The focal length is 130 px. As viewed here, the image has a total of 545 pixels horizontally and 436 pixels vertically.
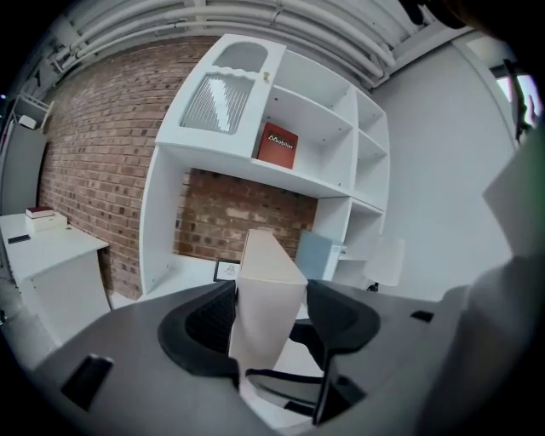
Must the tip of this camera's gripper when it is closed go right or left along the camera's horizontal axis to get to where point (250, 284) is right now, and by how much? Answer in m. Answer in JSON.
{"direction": "left", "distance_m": 0.022}

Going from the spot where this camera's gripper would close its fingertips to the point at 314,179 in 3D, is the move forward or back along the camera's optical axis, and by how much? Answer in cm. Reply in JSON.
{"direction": "forward", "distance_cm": 31.2}

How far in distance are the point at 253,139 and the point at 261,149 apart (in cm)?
18.6

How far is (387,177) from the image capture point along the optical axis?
542 millimetres

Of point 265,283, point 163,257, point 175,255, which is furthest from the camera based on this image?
point 175,255

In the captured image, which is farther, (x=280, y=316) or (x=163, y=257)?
(x=163, y=257)

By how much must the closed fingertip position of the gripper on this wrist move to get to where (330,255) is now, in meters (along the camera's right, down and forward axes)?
(0.219, 0.094, 0.342)

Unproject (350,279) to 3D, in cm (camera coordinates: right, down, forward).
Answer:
(47.2, 37.3, 65.0)

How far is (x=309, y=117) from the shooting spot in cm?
48.3

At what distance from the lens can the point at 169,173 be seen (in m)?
0.387

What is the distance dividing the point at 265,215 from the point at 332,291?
25.38 inches

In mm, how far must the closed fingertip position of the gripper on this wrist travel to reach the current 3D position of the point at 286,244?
659

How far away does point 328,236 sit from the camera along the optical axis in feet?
1.831

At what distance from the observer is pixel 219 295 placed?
68 millimetres

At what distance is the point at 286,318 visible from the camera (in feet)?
0.297

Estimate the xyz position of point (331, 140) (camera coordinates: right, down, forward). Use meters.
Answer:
(0.327, -0.416, 0.596)

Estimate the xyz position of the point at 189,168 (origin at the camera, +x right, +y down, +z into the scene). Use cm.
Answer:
(-42.7, -25.7, 58.5)

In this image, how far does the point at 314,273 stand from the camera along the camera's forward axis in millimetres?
499

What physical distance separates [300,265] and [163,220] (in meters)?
0.644

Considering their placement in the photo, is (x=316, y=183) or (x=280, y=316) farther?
(x=316, y=183)

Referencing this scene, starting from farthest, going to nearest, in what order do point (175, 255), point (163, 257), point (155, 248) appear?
point (175, 255) > point (163, 257) > point (155, 248)

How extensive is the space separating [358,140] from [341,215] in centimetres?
41.3

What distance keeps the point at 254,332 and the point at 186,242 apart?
686mm

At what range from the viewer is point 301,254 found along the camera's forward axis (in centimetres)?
63.7

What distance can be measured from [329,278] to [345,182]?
40.7cm

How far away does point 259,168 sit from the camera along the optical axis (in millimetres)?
404

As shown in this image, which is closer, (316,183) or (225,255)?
(316,183)
